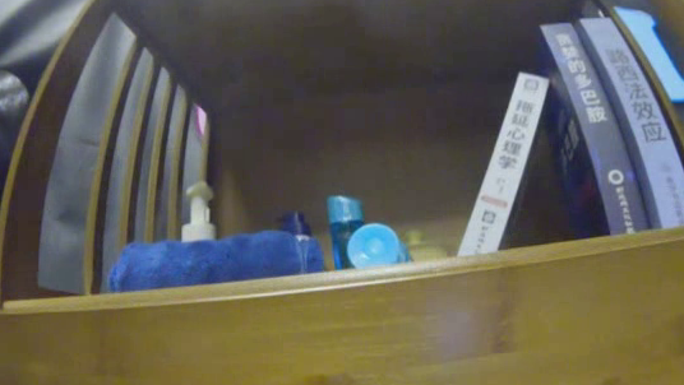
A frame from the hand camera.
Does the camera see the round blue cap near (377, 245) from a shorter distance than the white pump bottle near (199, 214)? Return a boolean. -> True
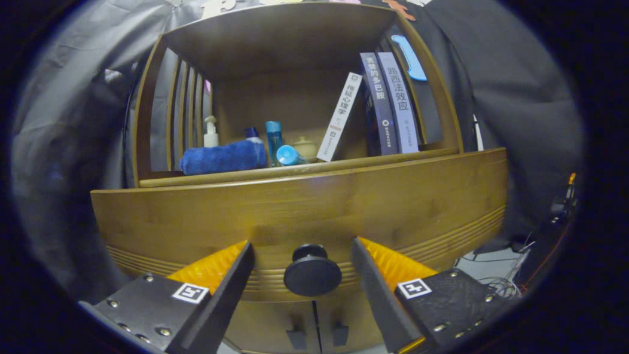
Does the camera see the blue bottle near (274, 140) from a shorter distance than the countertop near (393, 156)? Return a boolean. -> False
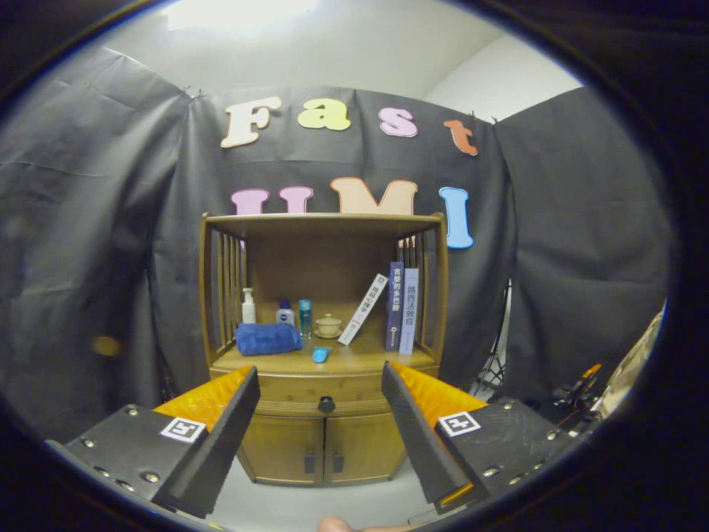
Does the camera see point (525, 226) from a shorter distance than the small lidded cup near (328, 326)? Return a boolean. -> False
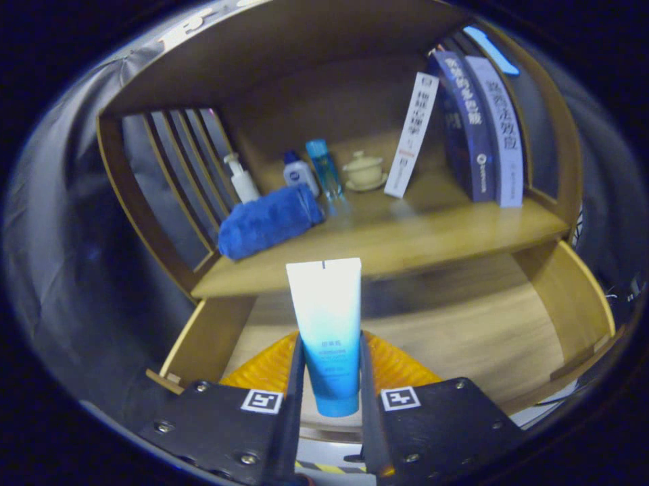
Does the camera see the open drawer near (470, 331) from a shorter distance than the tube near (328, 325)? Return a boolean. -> False
